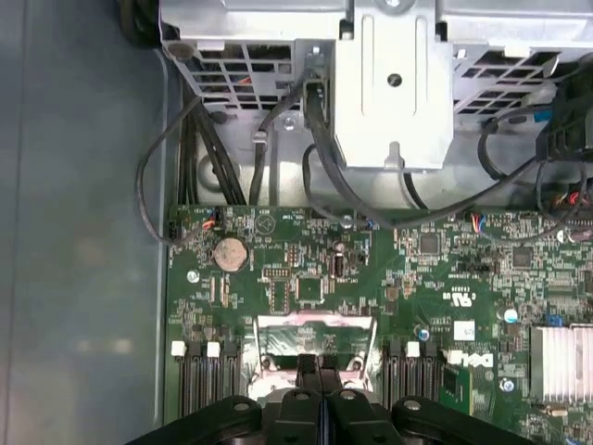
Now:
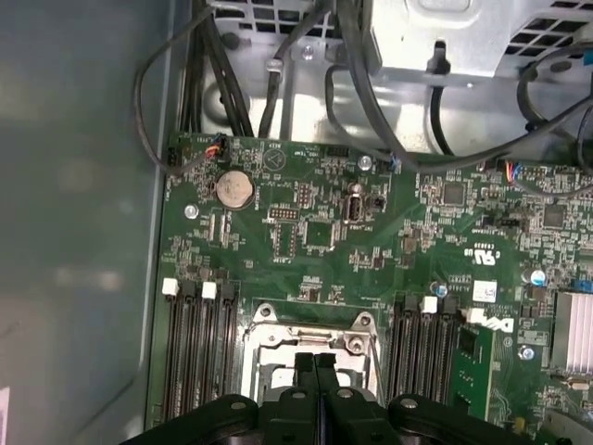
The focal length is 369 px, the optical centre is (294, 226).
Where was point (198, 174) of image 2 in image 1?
[197, 242]
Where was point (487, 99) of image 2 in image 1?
[454, 153]
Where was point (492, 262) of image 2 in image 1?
[469, 304]
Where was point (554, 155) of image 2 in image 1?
[520, 198]
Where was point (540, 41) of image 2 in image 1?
[494, 104]
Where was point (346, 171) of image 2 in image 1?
[330, 230]
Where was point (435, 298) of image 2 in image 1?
[417, 343]
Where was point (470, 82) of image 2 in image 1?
[424, 170]
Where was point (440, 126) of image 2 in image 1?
[412, 182]
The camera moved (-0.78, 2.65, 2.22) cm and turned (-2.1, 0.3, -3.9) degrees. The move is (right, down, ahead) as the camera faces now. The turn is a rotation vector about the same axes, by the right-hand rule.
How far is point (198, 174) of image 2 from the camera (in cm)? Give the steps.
Same point in image 1: (197, 242)
Lens distortion: small
Without the rotation = (197, 242) rotated by (2.1, -0.3, 3.9) degrees = (195, 222)
Shift in y = 222 - 174 = 48 px
Pixels from centre = 222 - 226 = -4 px
Depth = (focal length * move down - pixels from centre * move ahead) / shift = (369 * 2.65 - (-4) * 2.22) / 48 = (977.85 - (-8.88)) / 48 = 986.73 / 48 = 20.6 cm
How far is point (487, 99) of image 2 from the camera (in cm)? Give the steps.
Same point in image 1: (454, 153)
Lens distortion: small
Without the rotation = (454, 153) rotated by (2.1, -0.3, 3.9) degrees = (458, 150)
Shift in y = 150 - 99 = 51 px
Pixels from centre = 150 - 226 = -76 px
Depth = (focal length * move down - pixels from centre * move ahead) / shift = (369 * 2.65 - (-76) * 2.22) / 51 = (977.85 - (-168.72)) / 51 = 1146.57 / 51 = 22.5 cm
